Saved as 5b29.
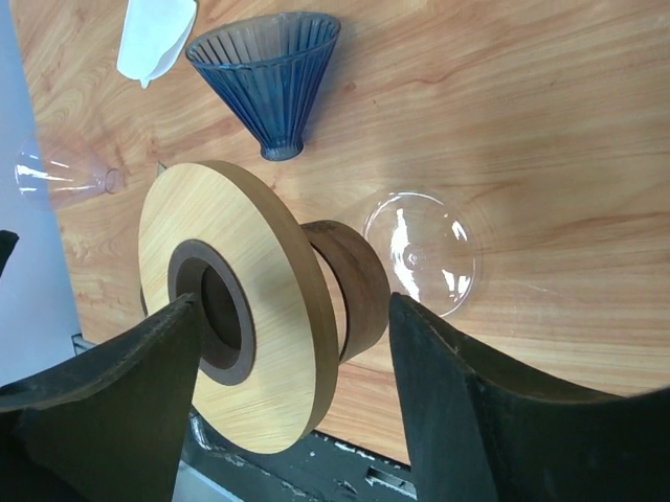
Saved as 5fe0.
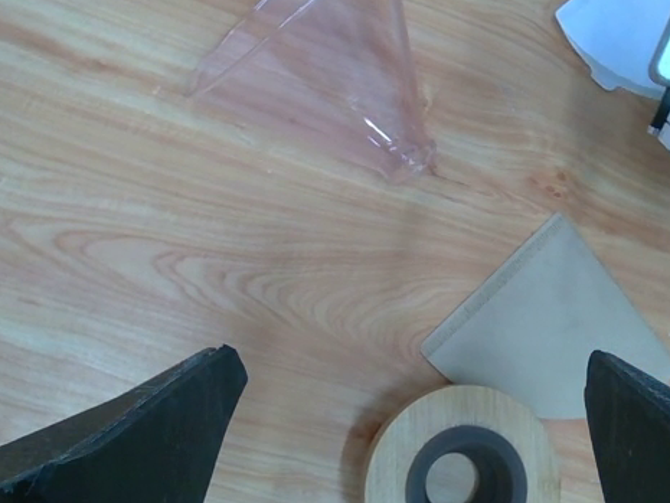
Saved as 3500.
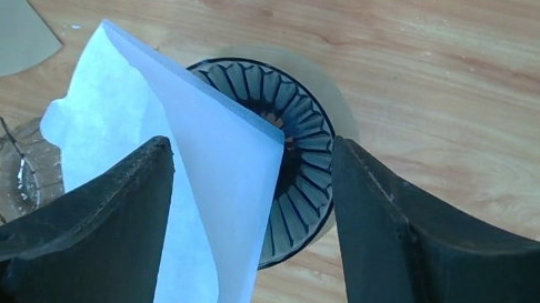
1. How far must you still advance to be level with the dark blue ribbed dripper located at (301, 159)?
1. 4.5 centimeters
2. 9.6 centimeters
1.
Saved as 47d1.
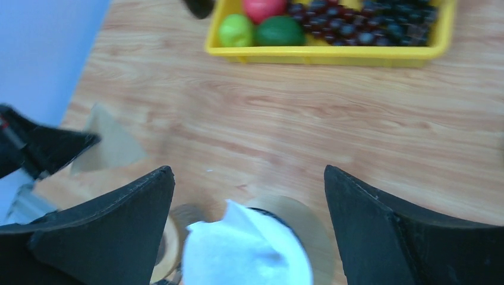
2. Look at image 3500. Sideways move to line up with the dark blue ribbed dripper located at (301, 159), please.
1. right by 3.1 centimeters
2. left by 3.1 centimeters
1.
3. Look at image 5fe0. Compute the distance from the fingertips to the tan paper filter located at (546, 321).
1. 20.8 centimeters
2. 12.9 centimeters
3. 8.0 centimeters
1.
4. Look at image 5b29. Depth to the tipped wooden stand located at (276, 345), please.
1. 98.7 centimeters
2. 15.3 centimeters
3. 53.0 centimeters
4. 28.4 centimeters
2.
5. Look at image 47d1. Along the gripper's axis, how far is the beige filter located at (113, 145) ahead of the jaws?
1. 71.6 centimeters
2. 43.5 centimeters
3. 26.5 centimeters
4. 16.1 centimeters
4.
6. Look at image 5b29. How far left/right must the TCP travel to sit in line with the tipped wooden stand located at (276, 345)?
Left by 0.1 centimeters
